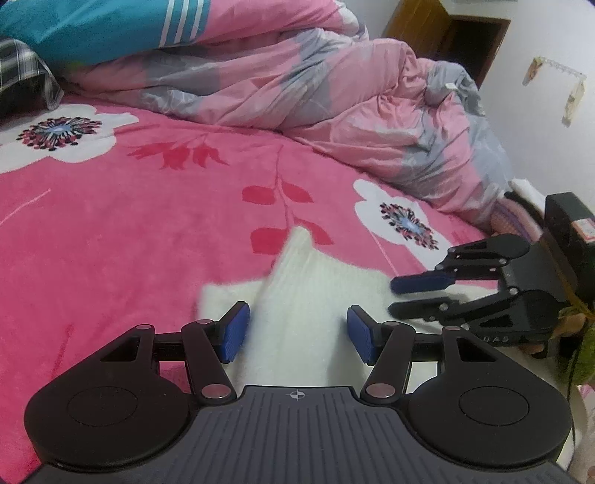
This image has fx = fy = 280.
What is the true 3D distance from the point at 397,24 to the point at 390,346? Best guess: 256.9 cm.
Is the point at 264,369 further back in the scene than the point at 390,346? yes
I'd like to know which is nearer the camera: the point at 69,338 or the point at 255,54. The point at 69,338 is nearer the lens.
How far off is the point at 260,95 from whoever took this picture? The point at 260,95 sits about 44.0 cm away.
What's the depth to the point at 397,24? 166.5 cm.
